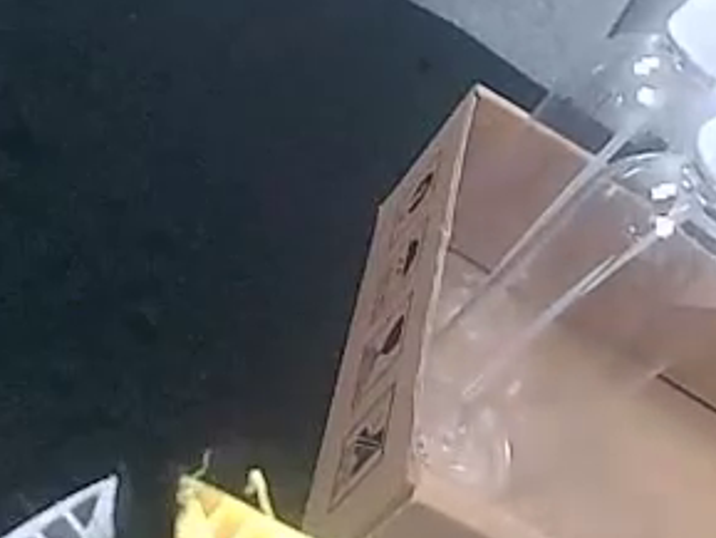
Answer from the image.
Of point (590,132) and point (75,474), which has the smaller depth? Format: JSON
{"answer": "point (75,474)"}
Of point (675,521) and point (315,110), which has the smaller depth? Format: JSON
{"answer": "point (675,521)"}
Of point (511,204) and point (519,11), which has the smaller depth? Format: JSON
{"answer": "point (511,204)"}
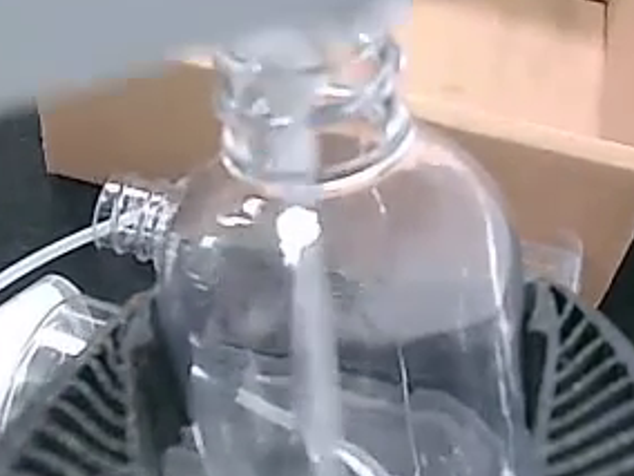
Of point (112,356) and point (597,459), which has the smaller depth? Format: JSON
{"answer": "point (597,459)"}
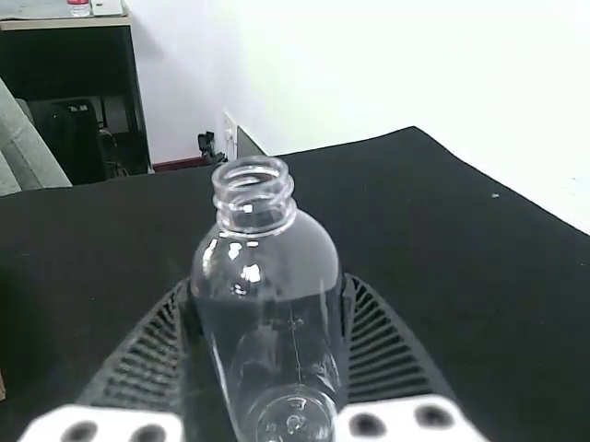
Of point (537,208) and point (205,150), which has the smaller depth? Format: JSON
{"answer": "point (537,208)"}
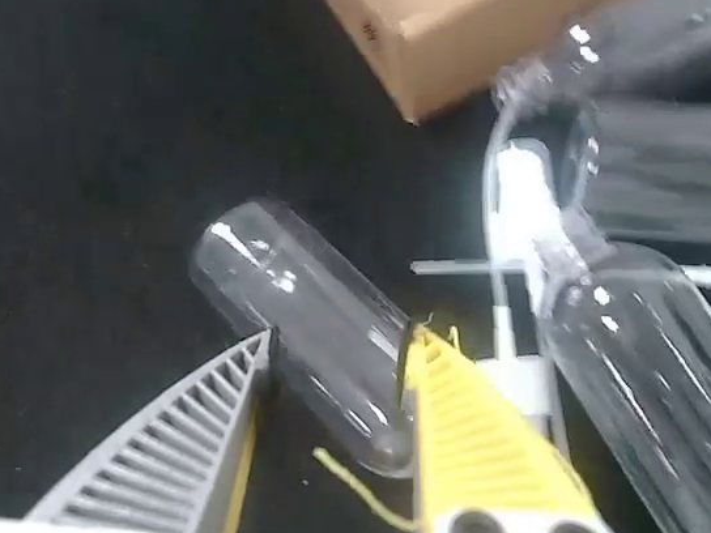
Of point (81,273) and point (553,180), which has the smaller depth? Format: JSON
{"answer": "point (553,180)"}
